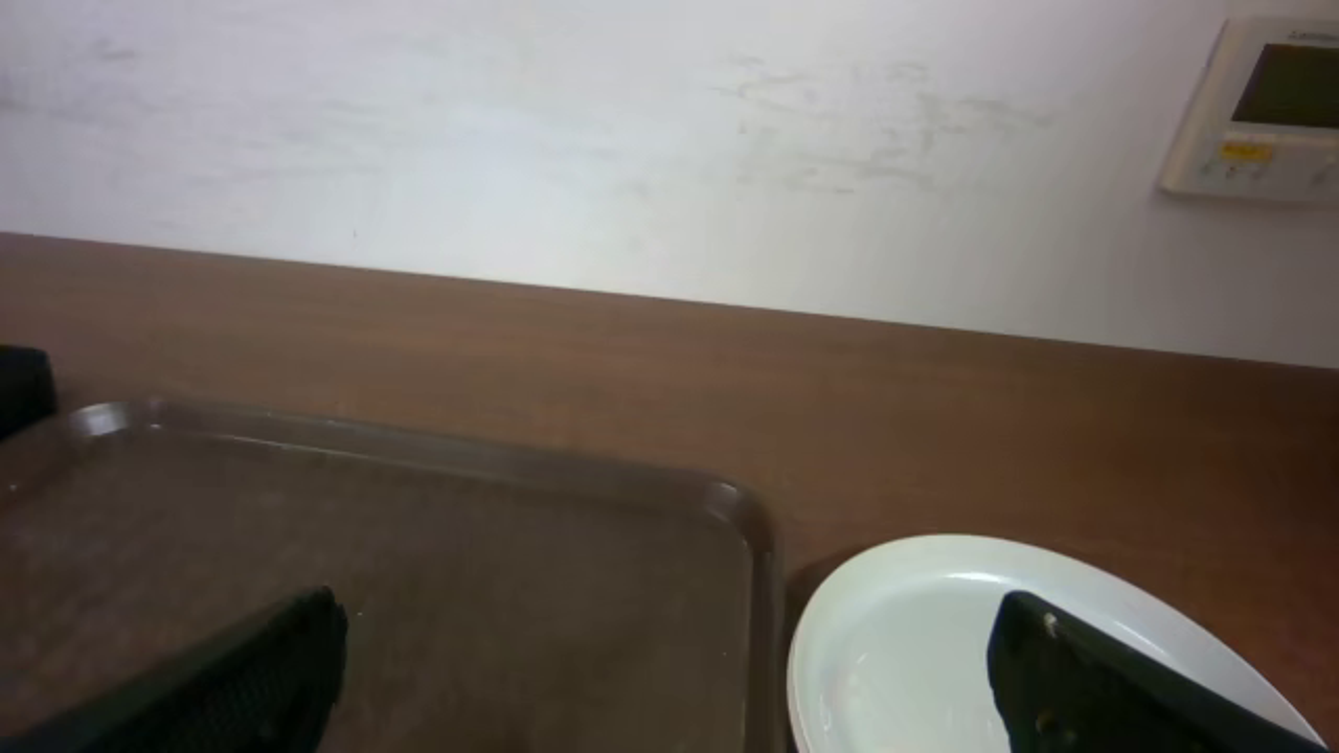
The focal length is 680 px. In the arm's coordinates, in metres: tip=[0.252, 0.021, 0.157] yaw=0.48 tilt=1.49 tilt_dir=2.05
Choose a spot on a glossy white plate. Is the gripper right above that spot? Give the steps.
Glossy white plate: pixel (886, 678)
Going straight down, the gripper lands: below the picture
Error right in the picture ≈ 0.100 m
Error up in the picture ≈ 0.115 m
Picture right, in the arm's axes = (cos(yaw), sin(yaw)) = (cos(0.48), sin(0.48)) = (0.887, 0.462)
Picture up, in the arm's axes = (-sin(yaw), cos(yaw)) = (-0.462, 0.887)
Move = error right · picture right + error up · picture up = 0.100 · (0.887, 0.462) + 0.115 · (-0.462, 0.887) = (0.036, 0.148) m
New position = tip + move = (0.252, 0.021) + (0.036, 0.148) = (0.288, 0.169) m
Distance to move = √(0.036² + 0.148²) = 0.152 m
Lined up (within 0.02 m)? 0.152 ≥ 0.02, so no
